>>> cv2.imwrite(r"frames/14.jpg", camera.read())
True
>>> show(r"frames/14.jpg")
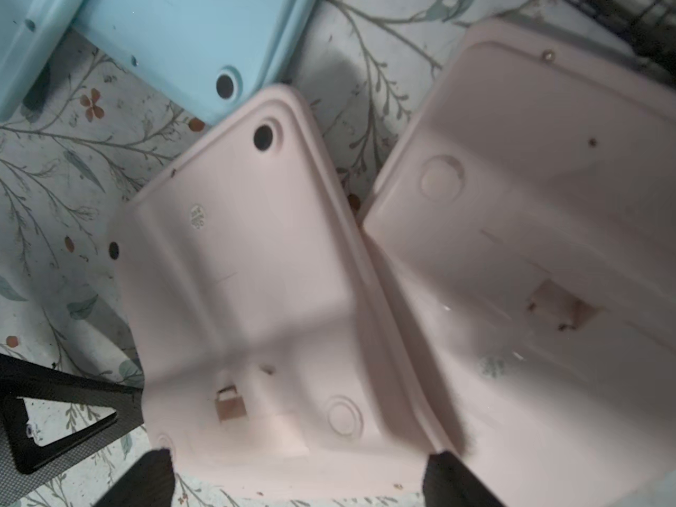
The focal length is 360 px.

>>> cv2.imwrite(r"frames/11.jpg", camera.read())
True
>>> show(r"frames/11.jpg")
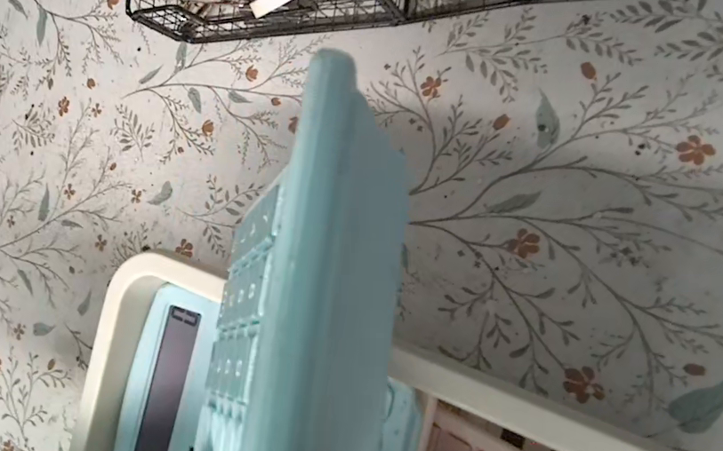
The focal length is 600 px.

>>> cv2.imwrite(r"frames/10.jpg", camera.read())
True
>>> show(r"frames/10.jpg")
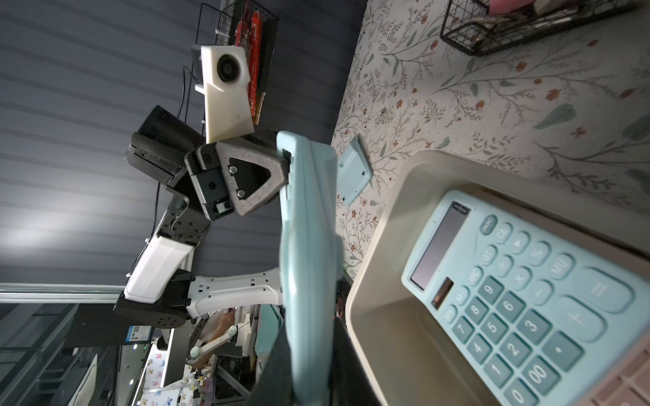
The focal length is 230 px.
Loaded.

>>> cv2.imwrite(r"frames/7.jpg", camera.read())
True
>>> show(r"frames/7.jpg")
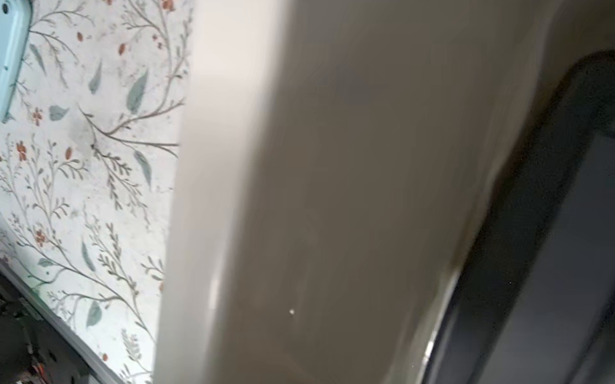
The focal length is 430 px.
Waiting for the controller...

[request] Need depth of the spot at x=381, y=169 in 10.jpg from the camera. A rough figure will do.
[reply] 49cm
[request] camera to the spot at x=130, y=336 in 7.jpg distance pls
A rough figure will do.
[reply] 30cm
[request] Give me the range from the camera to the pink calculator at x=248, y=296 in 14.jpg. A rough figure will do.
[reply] 12cm
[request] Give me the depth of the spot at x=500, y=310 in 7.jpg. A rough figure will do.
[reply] 14cm
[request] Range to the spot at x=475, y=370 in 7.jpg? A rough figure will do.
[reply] 14cm
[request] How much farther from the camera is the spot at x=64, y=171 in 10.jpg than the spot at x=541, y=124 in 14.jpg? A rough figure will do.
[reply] 49cm
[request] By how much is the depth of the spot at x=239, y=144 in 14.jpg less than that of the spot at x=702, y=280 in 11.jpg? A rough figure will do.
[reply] 23cm
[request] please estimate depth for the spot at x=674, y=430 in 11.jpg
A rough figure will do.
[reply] 35cm
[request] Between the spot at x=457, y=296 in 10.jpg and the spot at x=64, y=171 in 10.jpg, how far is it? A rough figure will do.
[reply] 90cm
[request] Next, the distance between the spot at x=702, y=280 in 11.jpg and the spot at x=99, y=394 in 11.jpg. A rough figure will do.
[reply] 32cm
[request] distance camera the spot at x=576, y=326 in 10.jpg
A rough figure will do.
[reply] 14cm
